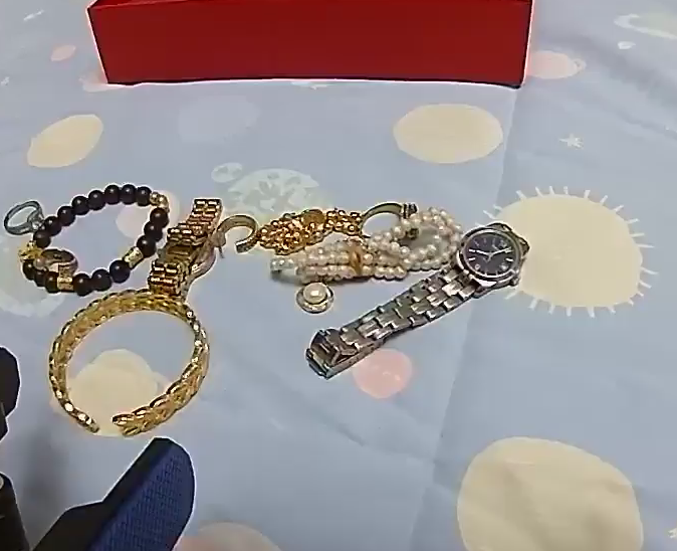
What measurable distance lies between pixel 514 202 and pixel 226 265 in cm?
11.8

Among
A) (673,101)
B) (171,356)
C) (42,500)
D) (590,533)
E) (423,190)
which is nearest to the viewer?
(590,533)

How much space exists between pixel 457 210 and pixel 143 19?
20.0cm

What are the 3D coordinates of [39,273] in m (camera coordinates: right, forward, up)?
(-0.124, 0.235, 0.000)

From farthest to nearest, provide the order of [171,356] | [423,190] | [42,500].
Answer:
[423,190]
[171,356]
[42,500]

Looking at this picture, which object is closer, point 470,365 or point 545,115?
point 470,365

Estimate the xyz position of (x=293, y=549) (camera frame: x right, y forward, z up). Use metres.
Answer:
(-0.014, 0.160, -0.076)

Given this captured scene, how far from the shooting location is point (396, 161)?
0.878ft

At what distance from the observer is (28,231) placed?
25.9 cm

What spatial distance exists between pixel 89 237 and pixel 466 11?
0.662ft

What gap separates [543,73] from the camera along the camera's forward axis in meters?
0.307

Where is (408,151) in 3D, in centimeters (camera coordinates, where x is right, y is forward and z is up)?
(3.1, 27.2, 5.5)

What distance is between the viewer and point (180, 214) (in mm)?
257

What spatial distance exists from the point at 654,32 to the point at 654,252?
195mm

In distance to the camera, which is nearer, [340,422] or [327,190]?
[340,422]

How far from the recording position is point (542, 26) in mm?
342

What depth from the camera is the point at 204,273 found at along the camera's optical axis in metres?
0.232

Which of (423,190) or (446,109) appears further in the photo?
(446,109)

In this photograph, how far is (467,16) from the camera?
27.6cm

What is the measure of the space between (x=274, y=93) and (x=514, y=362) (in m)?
0.193

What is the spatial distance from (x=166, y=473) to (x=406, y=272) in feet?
0.444

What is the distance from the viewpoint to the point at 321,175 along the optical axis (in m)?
0.265

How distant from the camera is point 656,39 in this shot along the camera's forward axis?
0.322 m
